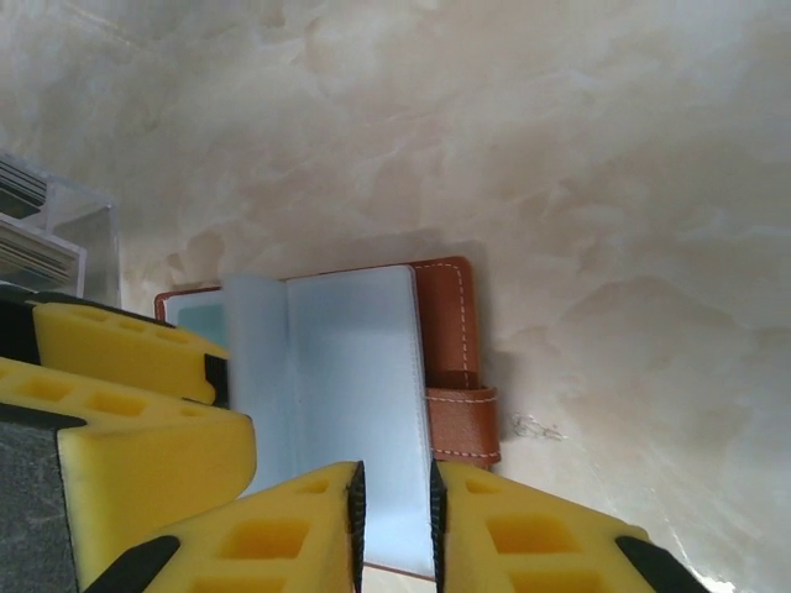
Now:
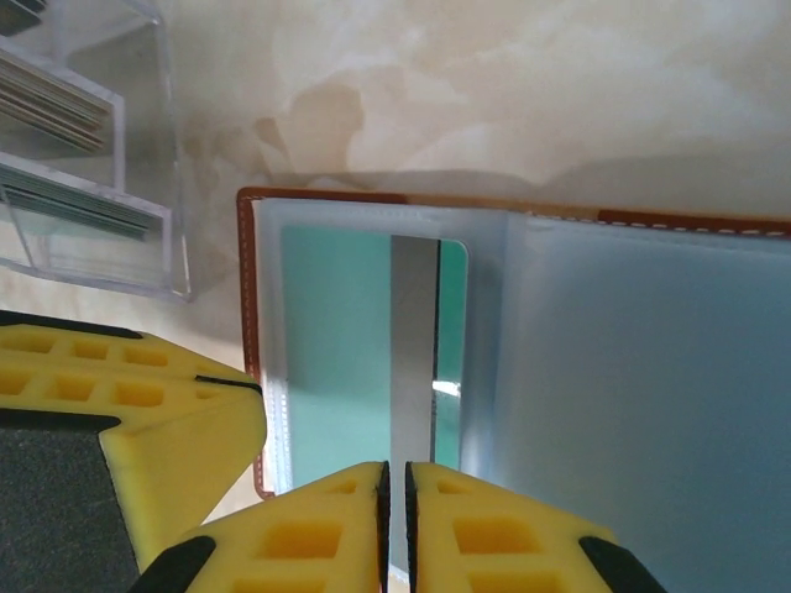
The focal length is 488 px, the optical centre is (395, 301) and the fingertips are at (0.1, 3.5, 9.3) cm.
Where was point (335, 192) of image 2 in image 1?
[211, 289]
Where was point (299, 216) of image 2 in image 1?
[190, 303]
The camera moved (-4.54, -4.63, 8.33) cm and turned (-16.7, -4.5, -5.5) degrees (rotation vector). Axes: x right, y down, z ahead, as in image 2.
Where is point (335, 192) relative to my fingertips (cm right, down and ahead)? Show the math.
In image 1: (211, 289)
Lens distortion: small
With the camera's turn undone = (211, 289) rotated by (16.7, 4.5, 5.5) degrees = (254, 127)
Parallax in x = 254 - 335 = -81 px
Pixels from centre = 254 - 395 = -141 px
Depth = (focal length * move right - pixels from centre * move ahead) / parallax = (488 * (-4.54) - (-141) * 8.33) / (-81) = (-2215.52 - (-1174.53)) / (-81) = -1040.99 / (-81) = 12.9 cm
Right of the camera = (x - centre x) * depth / focal length = (335 - 395) * 12.9 / 488 = -1.6 cm
Down from the camera = (y - centre y) * depth / focal length = (192 - 301) * 12.9 / 488 = -2.9 cm
Offset = (right, down, depth) - fingertips = (-1.6, -2.9, 12.9) - (0.1, 3.5, 9.3) = (-1.7, -6.4, 3.6) cm
Between the fingers? no
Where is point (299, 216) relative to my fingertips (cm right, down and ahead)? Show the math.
In image 1: (190, 303)
Lens distortion: small
With the camera's turn undone = (190, 303) rotated by (16.7, 4.5, 5.5) degrees = (233, 140)
Parallax in y = 140 - 216 = -76 px
Pixels from centre = 140 - 301 = -161 px
Depth = (focal length * move down - pixels from centre * move ahead) / parallax = (488 * (-4.63) - (-161) * 8.33) / (-76) = (-2259.44 - (-1341.13)) / (-76) = -918.31 / (-76) = 12.1 cm
Right of the camera = (x - centre x) * depth / focal length = (299 - 395) * 12.1 / 488 = -2.4 cm
Down from the camera = (y - centre y) * depth / focal length = (216 - 301) * 12.1 / 488 = -2.1 cm
Offset = (right, down, depth) - fingertips = (-2.4, -2.1, 12.1) - (0.1, 3.5, 9.3) = (-2.5, -5.6, 2.8) cm
Between the fingers? no
